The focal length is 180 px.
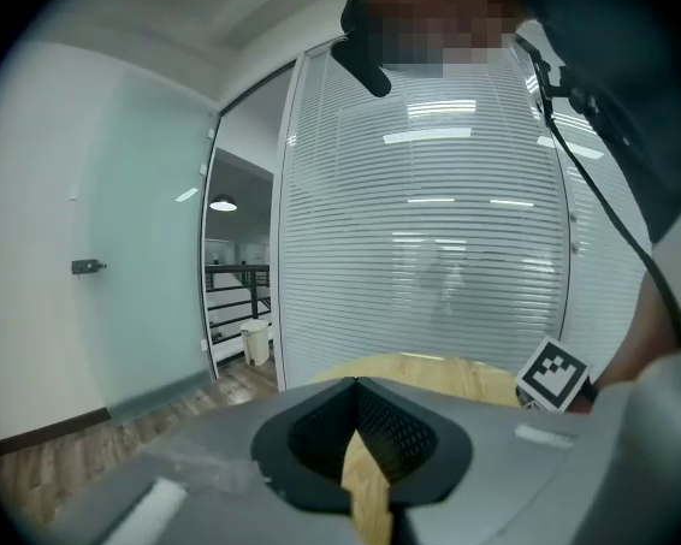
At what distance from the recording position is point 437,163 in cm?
49.8

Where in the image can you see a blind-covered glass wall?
(440,212)

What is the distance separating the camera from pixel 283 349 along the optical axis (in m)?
0.861

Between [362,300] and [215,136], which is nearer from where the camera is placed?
[362,300]

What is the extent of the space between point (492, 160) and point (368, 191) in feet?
1.396

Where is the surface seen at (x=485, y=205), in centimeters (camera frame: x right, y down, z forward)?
(44.1, -21.3, 45.0)

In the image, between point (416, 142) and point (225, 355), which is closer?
point (416, 142)

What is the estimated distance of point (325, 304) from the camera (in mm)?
731

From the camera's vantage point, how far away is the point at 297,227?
0.742 metres

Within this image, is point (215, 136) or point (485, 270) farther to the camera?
point (215, 136)

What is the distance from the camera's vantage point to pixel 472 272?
0.491 metres

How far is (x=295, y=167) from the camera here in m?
0.718

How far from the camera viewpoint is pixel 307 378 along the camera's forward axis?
0.833 metres

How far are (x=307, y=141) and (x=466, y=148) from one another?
1.995 feet

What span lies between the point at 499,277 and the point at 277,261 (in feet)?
2.779

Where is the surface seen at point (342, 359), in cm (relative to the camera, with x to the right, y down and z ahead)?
(0.6, 37.3, 73.2)

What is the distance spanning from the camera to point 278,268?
0.799m

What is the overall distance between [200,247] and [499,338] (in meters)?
1.830
